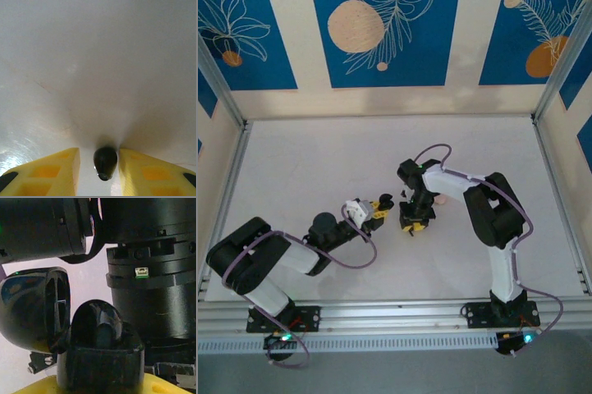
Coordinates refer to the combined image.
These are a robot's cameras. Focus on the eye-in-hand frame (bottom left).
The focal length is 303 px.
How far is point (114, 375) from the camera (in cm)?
6.4
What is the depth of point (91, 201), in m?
0.16
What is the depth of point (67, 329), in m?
0.07
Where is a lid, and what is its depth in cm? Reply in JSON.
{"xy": [31, 309], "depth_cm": 6.6}
